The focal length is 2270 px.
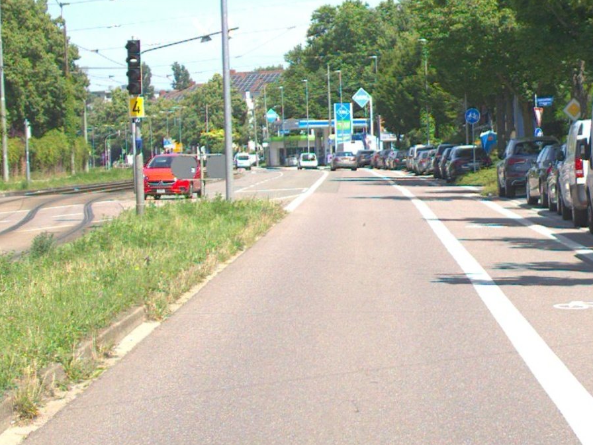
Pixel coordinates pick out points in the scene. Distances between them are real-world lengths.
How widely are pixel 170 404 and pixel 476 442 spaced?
252 cm

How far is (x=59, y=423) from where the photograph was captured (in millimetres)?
12931

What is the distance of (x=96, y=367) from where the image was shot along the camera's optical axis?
49.4 ft

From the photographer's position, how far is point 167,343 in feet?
58.6

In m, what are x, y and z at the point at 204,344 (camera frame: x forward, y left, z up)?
(17.69, 0.71, -0.94)

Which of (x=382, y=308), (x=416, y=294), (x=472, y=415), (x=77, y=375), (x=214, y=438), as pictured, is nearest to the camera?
(x=214, y=438)

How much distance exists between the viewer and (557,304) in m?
21.7

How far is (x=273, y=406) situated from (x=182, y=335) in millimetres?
5110

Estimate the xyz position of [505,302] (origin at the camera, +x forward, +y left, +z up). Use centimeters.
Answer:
(2214, -204, -78)

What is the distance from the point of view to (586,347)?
1720 cm

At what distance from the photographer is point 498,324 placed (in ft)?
63.8

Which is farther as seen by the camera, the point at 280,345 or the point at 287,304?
the point at 287,304

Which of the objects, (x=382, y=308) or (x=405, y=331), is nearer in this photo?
(x=405, y=331)

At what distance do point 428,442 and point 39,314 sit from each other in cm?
718

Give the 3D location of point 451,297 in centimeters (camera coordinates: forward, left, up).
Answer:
(2280, -155, -75)

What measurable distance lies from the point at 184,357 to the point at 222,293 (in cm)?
698

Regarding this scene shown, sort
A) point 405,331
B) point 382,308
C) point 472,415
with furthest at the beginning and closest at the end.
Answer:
point 382,308 → point 405,331 → point 472,415

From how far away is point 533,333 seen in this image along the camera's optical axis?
726 inches

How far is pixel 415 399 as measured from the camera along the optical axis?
13.8 metres

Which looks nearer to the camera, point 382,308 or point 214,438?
point 214,438

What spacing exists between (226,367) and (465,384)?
6.54ft

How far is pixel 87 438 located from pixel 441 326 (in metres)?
7.52

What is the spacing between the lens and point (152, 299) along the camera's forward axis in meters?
20.2
